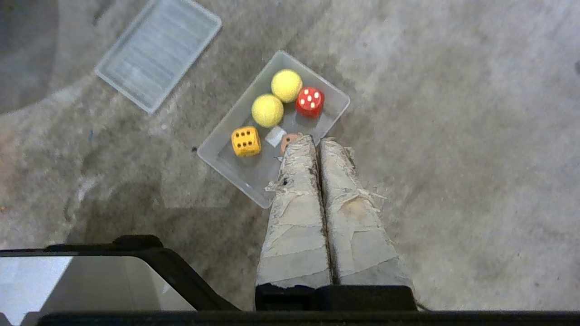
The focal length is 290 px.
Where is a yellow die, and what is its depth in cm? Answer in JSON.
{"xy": [246, 145], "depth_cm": 58.1}
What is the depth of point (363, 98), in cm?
63.4
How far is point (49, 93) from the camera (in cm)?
68.8
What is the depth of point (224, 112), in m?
0.652
